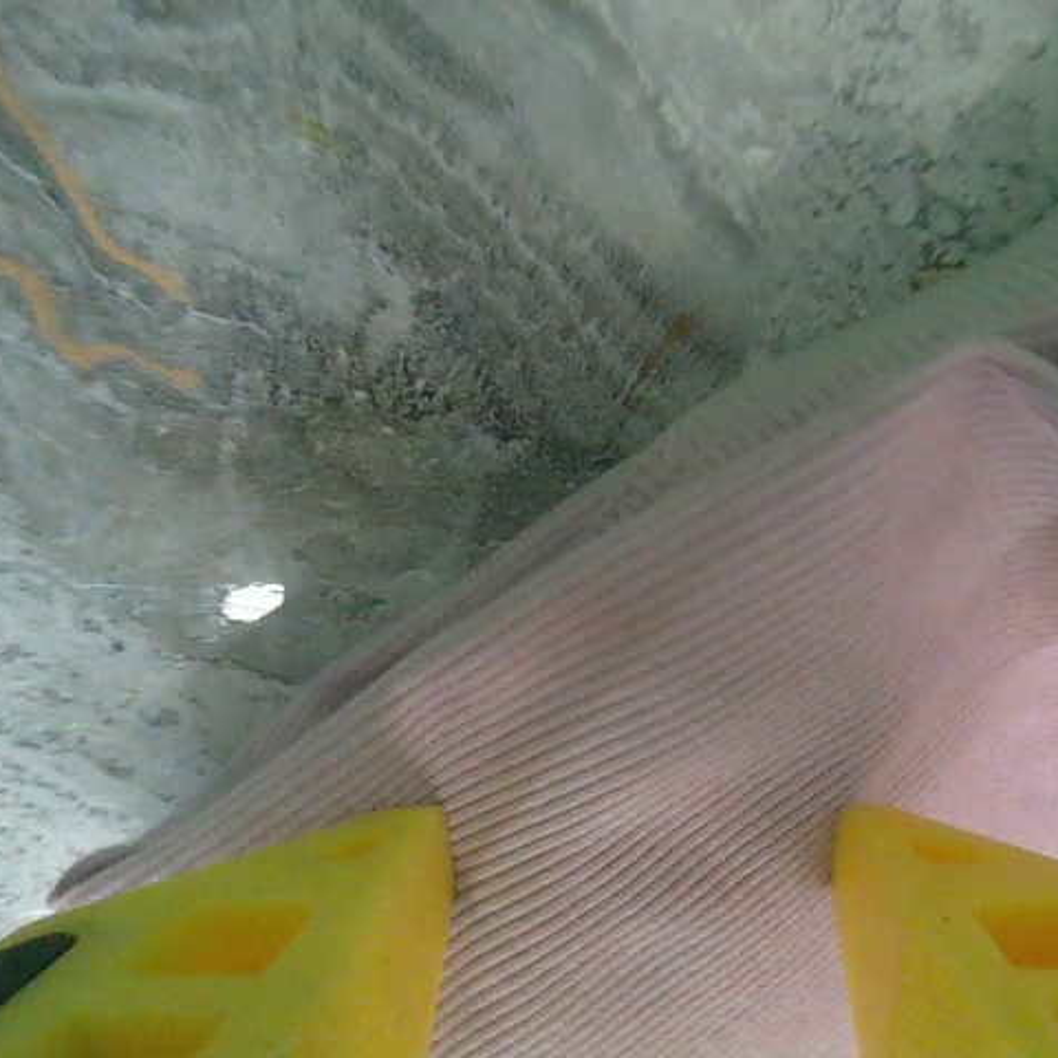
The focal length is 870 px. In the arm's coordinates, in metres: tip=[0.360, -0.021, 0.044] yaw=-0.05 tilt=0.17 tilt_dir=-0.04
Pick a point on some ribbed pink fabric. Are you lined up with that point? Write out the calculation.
Ribbed pink fabric: pixel (915, 574)
Where the gripper would land: (642, 855)
Error right in the picture ≈ 0.032 m
Error up in the picture ≈ 0.027 m
Picture right, in the arm's axes = (cos(yaw), sin(yaw)) = (cos(-0.05), sin(-0.05)) = (0.999, -0.050)
Picture up, in the arm's axes = (-sin(yaw), cos(yaw)) = (0.050, 0.999)
Move = error right × picture right + error up × picture up = 0.032 × (0.999, -0.050) + 0.027 × (0.050, 0.999) = (0.033, 0.025) m
New position = tip + move = (0.360, -0.021) + (0.033, 0.025) = (0.393, 0.004) m
Length of the move = √(0.033² + 0.025²) = 0.041 m
Lined up (within 0.02 m)? 0.041 ≥ 0.02, so no
